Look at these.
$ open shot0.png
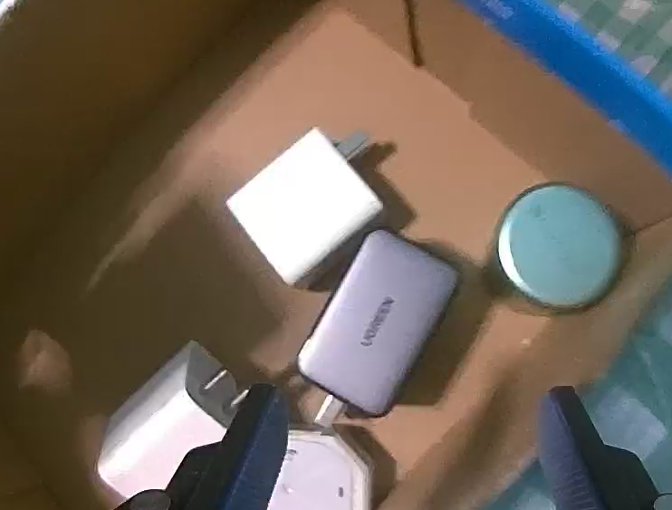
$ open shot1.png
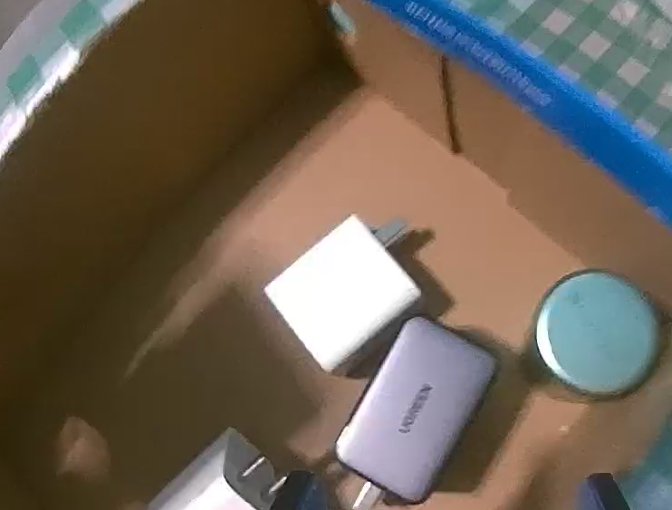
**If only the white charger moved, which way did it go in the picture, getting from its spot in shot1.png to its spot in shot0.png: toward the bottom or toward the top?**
toward the top

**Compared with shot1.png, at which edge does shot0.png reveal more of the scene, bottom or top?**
bottom

